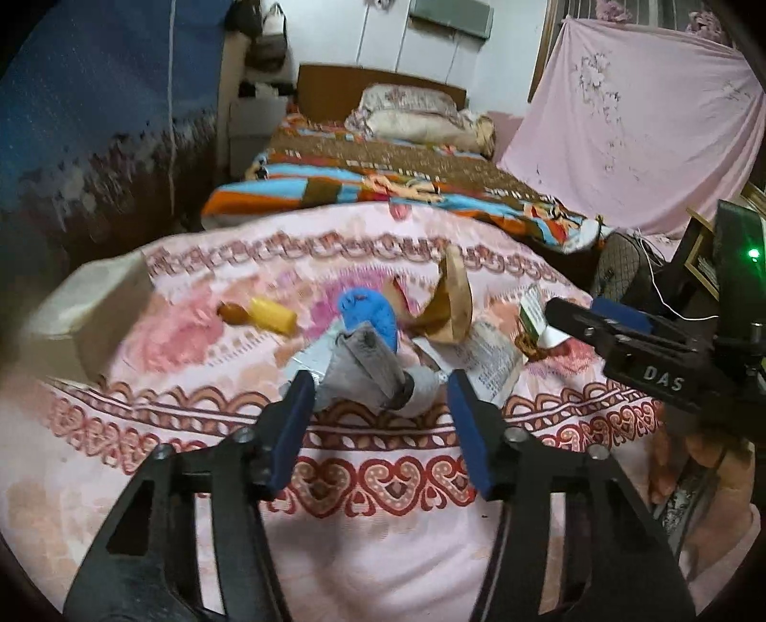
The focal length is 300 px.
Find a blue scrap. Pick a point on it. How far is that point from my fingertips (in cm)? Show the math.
Where the fingertips would meet: at (376, 382), depth ≈ 13.1 cm
Blue scrap: at (369, 313), depth ≈ 13.9 cm
Forward = object depth − fingertip depth = 13.9 − 13.1 = 0.8 cm
Right of the fingertips ≈ -0.3 cm
Down from the fingertips ≈ -3.1 cm
Straight-line distance = √(forward² + right² + down²) = √(0.8² + (-0.3)² + (-3.1)²) = 3.2 cm
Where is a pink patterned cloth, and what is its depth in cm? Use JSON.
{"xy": [383, 527], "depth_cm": 9.5}
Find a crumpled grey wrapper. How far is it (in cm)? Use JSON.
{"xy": [377, 373], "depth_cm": 11.1}
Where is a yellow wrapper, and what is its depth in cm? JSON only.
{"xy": [273, 314], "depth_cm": 16.9}
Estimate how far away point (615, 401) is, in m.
0.146
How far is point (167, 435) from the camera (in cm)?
10.5
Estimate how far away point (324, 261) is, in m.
0.220
